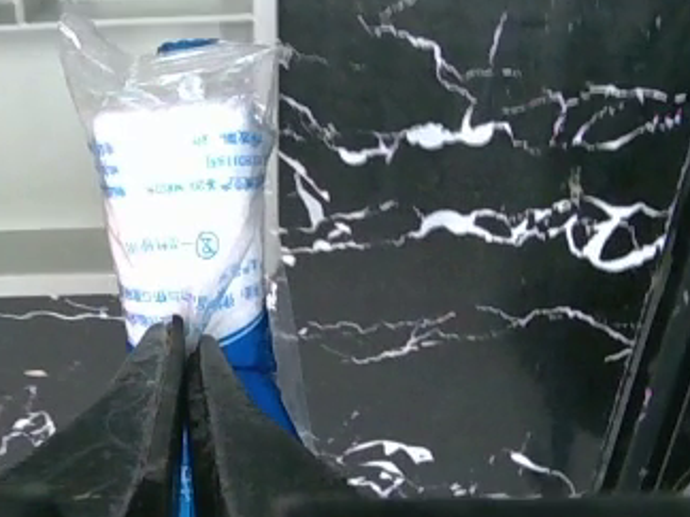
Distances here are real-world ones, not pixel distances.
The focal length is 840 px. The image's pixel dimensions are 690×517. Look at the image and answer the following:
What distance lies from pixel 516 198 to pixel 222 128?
0.615 ft

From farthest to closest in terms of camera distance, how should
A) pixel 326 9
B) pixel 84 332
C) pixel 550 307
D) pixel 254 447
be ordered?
1. pixel 550 307
2. pixel 84 332
3. pixel 326 9
4. pixel 254 447

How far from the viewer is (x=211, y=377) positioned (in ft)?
0.39

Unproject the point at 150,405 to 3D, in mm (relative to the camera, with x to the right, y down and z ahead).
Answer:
(-25, 19, 104)

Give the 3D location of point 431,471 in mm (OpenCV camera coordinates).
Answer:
(35, 89, 362)

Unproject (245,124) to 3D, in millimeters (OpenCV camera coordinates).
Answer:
(-17, -23, 141)

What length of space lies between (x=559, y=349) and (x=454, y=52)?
5.01 inches

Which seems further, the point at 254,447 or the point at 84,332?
the point at 84,332

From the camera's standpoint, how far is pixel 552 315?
1.093 feet

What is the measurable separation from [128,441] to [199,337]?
0.165 ft

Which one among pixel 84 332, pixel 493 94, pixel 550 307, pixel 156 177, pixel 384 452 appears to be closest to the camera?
pixel 156 177

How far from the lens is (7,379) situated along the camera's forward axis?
316mm

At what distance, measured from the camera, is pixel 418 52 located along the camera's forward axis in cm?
27.9

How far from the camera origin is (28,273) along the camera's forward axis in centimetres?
26.0

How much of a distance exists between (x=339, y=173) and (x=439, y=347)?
8.4 centimetres

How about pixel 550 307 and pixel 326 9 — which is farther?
pixel 550 307

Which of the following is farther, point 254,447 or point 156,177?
point 156,177

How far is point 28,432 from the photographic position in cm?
32.8

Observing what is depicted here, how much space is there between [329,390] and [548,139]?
0.12 meters

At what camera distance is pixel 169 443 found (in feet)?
0.32

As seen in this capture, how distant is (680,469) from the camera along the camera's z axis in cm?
36.8

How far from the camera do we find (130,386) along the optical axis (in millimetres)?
112

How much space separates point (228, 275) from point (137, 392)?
0.04m
